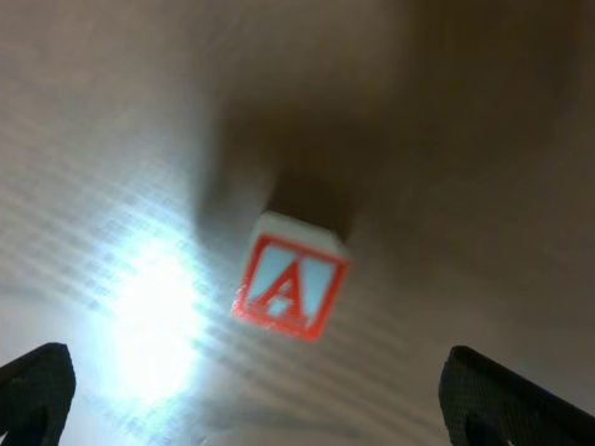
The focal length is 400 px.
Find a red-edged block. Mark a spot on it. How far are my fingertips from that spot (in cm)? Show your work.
Where the fingertips would meet: at (249, 366), depth: about 9.5 cm
Red-edged block: at (293, 278), depth: about 12.4 cm
Ahead = object depth - fingertip depth = 12.4 - 9.5 = 2.9 cm
Right of the fingertips: about 1.3 cm
Down from the fingertips: about -1.7 cm
Total distance = sqrt(ahead^2 + right^2 + down^2) = sqrt(2.9^2 + 1.3^2 + (-1.7)^2) = 3.6 cm
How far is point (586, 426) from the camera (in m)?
0.059
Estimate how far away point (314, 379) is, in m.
0.167
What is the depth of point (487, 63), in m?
0.136
